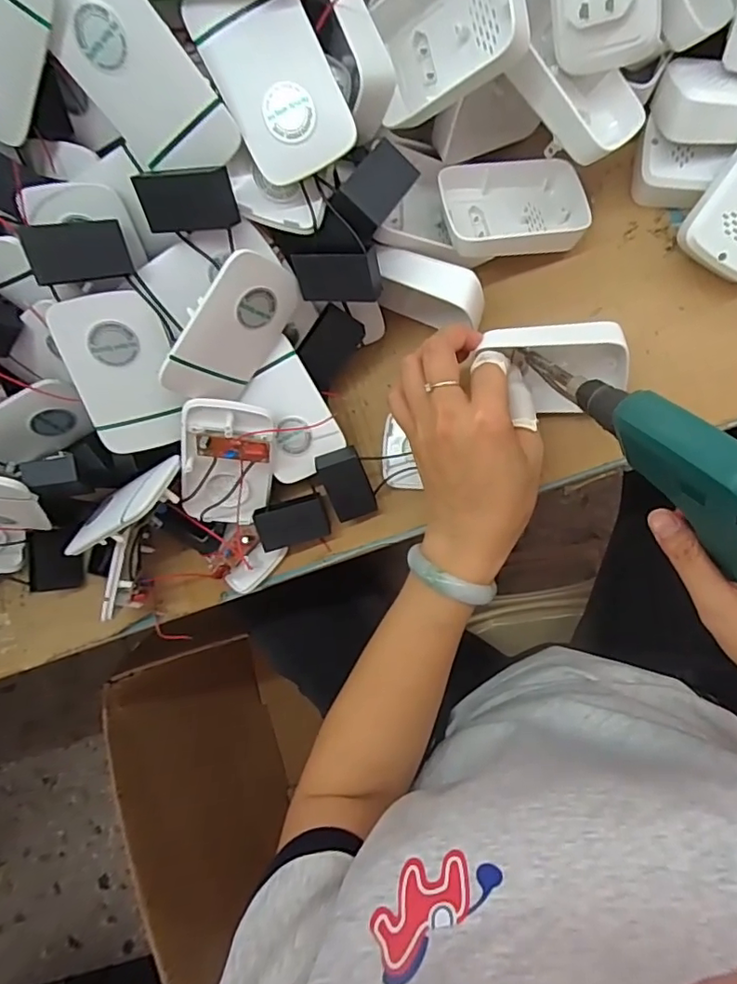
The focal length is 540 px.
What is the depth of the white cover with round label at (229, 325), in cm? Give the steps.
Edges: (276, 261), (191, 398)
Physical size: about 9.8 cm
Size in pixels = sqrt((276 - 191)^2 + (398 - 261)^2) = 161 px
Depth = focal length * physical size / size in pixels = 540 * 9.8 / 161 = 32.9 cm
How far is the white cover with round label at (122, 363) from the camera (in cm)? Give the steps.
Edges: (87, 295), (159, 448)
Physical size: about 10.4 cm
Size in pixels = sqrt((159 - 87)^2 + (448 - 295)^2) = 169 px
Depth = focal length * physical size / size in pixels = 540 * 10.4 / 169 = 33.2 cm
